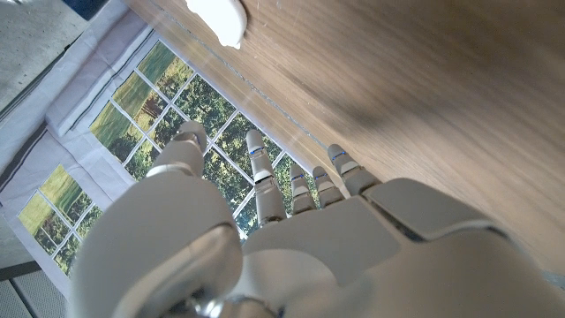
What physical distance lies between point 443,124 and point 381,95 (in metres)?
0.04

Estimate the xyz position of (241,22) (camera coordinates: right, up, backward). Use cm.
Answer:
(-3.2, 11.2, -16.9)

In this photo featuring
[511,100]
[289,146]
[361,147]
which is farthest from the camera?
[289,146]

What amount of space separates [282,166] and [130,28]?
2.460ft

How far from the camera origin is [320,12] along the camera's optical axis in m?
0.12

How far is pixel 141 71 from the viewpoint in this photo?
2.294ft

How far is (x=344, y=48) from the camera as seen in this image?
0.12 meters

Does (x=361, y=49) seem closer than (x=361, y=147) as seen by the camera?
Yes

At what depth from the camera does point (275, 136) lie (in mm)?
584

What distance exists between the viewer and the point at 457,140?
117 millimetres

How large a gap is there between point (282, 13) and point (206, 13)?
0.08 metres

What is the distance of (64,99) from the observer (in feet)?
2.38

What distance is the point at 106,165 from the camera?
67.4 cm

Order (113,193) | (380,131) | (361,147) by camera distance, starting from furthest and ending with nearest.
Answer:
(113,193), (361,147), (380,131)

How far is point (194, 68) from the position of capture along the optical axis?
2.198 ft

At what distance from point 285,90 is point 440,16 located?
0.18m

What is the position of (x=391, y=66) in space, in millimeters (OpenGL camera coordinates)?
(63, 50, -109)

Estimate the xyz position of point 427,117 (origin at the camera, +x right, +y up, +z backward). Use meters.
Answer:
(0.091, 0.026, -0.119)

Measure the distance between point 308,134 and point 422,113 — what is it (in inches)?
8.36

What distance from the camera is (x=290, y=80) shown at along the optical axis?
217 millimetres

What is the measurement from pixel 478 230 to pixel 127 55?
977 mm

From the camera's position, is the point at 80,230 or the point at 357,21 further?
the point at 80,230

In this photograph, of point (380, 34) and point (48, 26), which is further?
point (48, 26)
